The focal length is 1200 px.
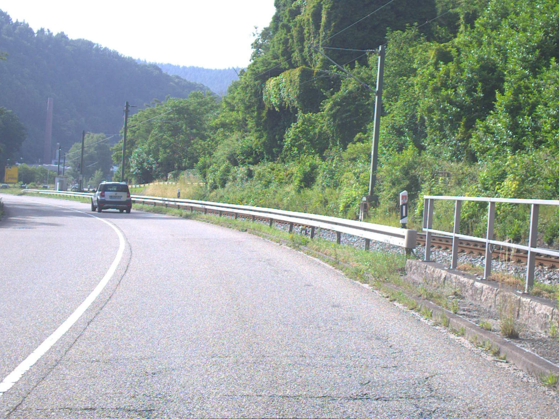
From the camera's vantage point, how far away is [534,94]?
4368 centimetres

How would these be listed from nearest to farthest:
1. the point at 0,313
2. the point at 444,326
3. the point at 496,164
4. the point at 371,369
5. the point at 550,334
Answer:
the point at 371,369 < the point at 550,334 < the point at 444,326 < the point at 0,313 < the point at 496,164

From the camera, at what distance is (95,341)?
11928mm

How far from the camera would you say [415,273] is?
66.3 feet

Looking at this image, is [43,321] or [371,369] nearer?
[371,369]

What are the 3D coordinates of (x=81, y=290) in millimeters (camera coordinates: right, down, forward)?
(-2911, 1178, 17564)

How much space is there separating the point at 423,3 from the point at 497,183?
40157 mm

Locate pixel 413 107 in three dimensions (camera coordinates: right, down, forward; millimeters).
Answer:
(6239, -4690, 55597)

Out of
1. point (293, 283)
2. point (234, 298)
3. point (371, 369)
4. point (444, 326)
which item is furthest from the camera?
point (293, 283)

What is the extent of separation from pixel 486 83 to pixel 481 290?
3365 cm

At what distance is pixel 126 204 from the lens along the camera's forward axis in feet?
204

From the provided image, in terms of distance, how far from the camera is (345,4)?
251ft

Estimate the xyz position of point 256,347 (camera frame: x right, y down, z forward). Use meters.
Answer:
(-0.22, 1.33, 11.53)

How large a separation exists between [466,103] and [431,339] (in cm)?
3694

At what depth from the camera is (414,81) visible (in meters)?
57.6

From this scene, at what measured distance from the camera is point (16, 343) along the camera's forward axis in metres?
11.7

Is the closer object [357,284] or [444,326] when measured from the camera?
[444,326]

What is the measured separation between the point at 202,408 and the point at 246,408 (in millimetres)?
309

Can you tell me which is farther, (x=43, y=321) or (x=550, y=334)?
(x=43, y=321)

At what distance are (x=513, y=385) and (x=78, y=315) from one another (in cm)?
635

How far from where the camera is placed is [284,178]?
7242cm

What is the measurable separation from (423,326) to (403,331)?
0.43m

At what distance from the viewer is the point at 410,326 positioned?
44.6ft
